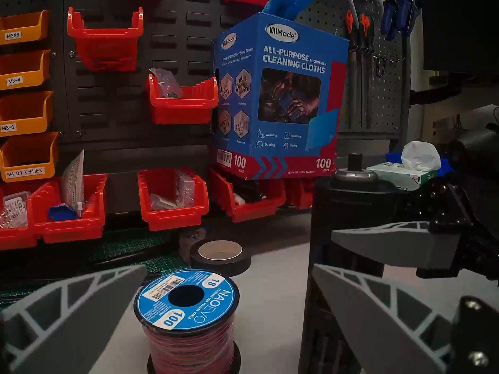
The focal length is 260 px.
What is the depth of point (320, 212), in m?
0.177
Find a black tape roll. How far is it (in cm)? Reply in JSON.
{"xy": [223, 256], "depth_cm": 43.9}
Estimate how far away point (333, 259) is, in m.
0.178
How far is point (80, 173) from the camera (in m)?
0.366
